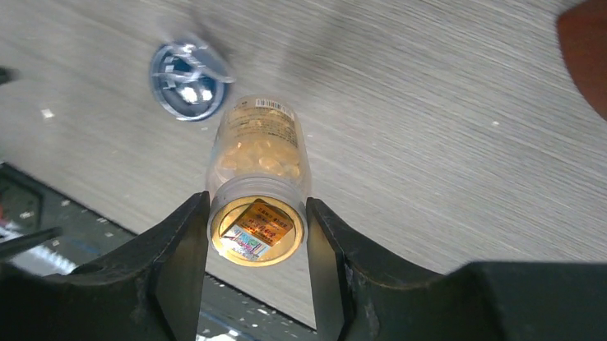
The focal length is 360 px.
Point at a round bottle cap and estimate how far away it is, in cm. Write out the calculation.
Pixel: (192, 78)
Endpoints: (159, 48), (219, 108)
Size in the image = √((219 − 159)² + (108 − 48)²) = 85 px
True size ≈ 7.4 cm
Depth = focal length × true size / size in the image = 360 × 7.4 / 85 = 31.3 cm
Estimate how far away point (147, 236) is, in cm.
9.8
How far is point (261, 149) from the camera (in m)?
0.154
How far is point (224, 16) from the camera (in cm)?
30.1
